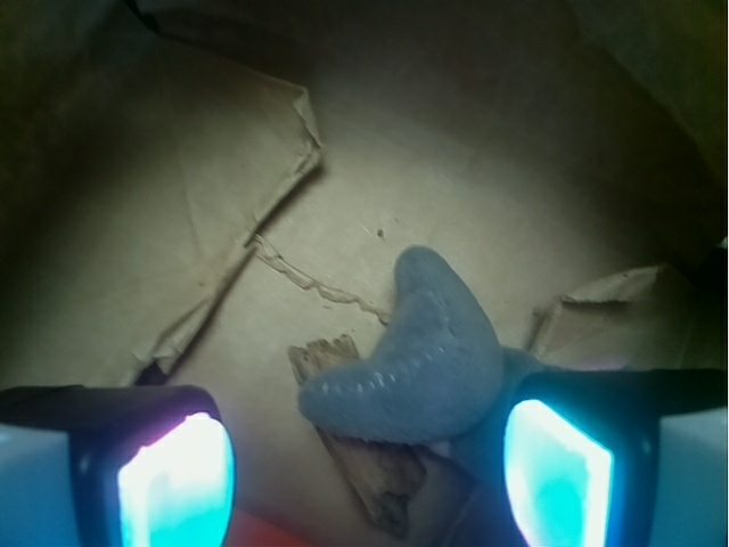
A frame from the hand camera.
For this image, determine the depth of the surface at (x=599, y=194). Report lengths in millimeters.
Answer:
~132 millimetres
What's the camera depth reading for the surface at (x=669, y=149)? Report lengths in millimeters.
Answer:
~104 millimetres
What's the camera depth reading for the surface at (x=27, y=29)? Report lengths in millimeters.
Answer:
~111 millimetres
The surface at (x=500, y=56) to the surface at (x=467, y=62), how far? Report lengths in millimeters.
Answer:
~11 millimetres
